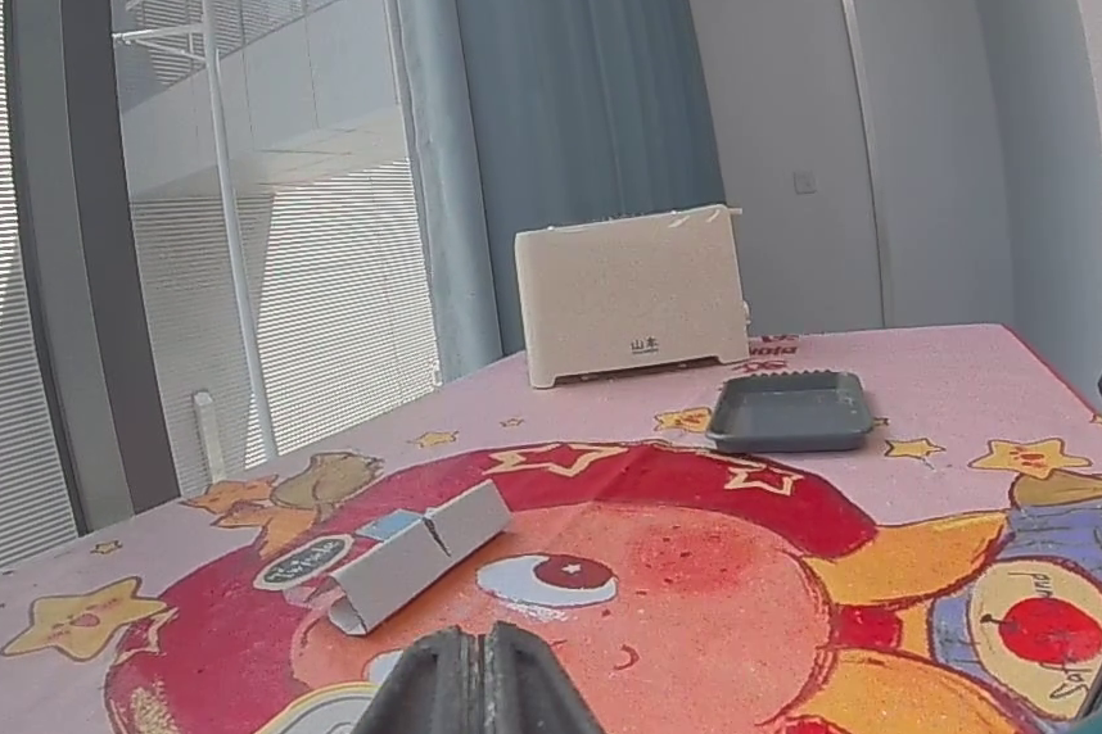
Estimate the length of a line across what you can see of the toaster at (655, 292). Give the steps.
Real size ≈ 22.0 cm
Endpoints: (522, 311), (740, 281)
Apparent size = sqrt((740 - 522)^2 + (311 - 281)^2) = 220 px
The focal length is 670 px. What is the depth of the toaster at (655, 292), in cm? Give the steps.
Depth = focal length * real size / apparent size = 670 * 22.0 / 220 = 67.0 cm
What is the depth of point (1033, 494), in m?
0.26
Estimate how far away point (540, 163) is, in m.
1.10
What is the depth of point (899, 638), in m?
0.19
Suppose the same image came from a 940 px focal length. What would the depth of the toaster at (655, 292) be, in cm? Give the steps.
Depth = focal length * real size / apparent size = 940 * 22.0 / 220 = 94.0 cm
